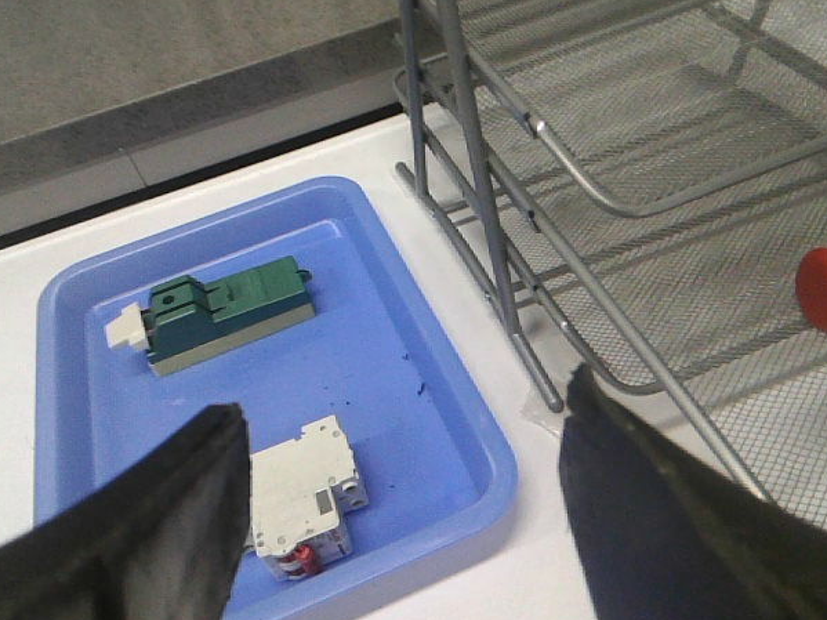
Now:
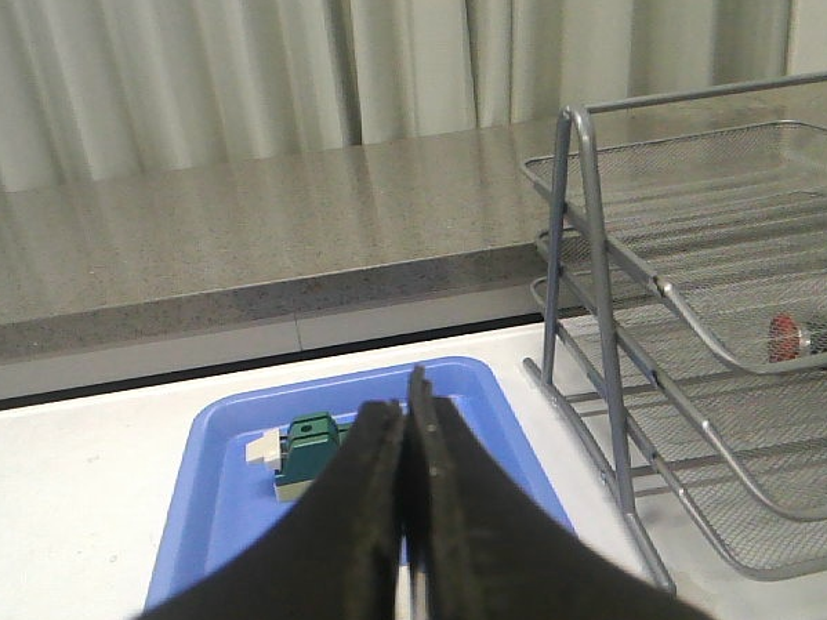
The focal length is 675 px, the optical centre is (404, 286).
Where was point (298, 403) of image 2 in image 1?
[156, 258]
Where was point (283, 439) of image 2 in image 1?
[146, 313]
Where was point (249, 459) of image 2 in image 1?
[111, 344]
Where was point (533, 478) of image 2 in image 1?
[418, 313]
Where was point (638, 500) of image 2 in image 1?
[521, 312]
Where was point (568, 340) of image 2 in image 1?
[438, 151]
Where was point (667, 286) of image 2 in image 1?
[539, 124]
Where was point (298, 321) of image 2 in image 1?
[132, 155]
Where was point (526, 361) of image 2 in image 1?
[399, 165]
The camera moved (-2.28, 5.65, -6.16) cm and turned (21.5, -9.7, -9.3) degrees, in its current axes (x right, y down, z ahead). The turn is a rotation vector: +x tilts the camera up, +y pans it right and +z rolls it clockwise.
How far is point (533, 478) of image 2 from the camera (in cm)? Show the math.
In image 1: (418, 313)
Lens distortion: small
Without the rotation = (418, 313) rotated by (-21.5, 9.7, 9.3) degrees = (514, 598)
Shift in y = 598 - 478 = 120 px
Pixels from centre = 598 - 286 = 312 px
Depth = (focal length * move down - pixels from centre * move ahead) / shift = (675 * 5.65 - 312 * (-6.16)) / 120 = (3813.75 - (-1921.92)) / 120 = 5735.67 / 120 = 47.8 cm
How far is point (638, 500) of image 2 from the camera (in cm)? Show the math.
In image 1: (521, 312)
Lens distortion: small
Without the rotation = (521, 312) rotated by (-21.5, 9.7, 9.3) degrees = (633, 623)
Shift in y = 623 - 500 = 123 px
Pixels from centre = 623 - 286 = 337 px
Depth = (focal length * move down - pixels from centre * move ahead) / shift = (675 * 5.65 - 337 * (-6.16)) / 123 = (3813.75 - (-2075.92)) / 123 = 5889.67 / 123 = 47.9 cm
